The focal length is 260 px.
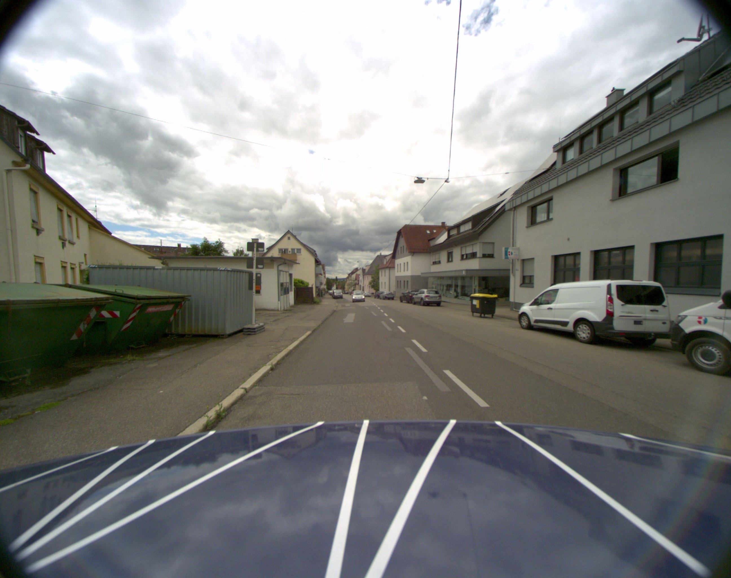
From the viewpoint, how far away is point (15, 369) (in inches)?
157

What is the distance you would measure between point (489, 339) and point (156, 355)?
9513mm

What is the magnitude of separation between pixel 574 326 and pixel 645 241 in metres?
5.28

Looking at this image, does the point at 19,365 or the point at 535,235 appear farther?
the point at 535,235

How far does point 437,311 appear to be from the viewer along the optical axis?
64.2ft

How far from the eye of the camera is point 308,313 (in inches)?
724

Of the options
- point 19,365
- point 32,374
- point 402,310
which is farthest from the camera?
point 402,310

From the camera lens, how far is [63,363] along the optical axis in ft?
15.5

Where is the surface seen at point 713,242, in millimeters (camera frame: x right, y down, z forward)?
(10375, -1478, 7676)

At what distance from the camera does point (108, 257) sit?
1987 centimetres

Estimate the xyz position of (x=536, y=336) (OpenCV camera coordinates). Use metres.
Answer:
(6.23, 1.62, 9.44)

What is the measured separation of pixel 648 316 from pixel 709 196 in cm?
480

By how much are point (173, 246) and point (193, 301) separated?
67234 millimetres

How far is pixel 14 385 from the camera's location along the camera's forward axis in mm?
4131

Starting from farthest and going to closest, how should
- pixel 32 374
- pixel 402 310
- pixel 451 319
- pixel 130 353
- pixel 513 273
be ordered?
pixel 402 310
pixel 513 273
pixel 451 319
pixel 130 353
pixel 32 374

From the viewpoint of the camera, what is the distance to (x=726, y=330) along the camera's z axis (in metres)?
4.47

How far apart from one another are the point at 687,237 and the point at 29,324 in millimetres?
16057

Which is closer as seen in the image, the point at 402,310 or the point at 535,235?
the point at 535,235

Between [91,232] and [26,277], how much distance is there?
1237cm

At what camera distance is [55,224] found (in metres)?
13.1

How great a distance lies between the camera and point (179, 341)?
7999mm

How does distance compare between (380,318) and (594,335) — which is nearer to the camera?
(594,335)

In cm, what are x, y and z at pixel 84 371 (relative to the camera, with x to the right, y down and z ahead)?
(-556, 157, 505)
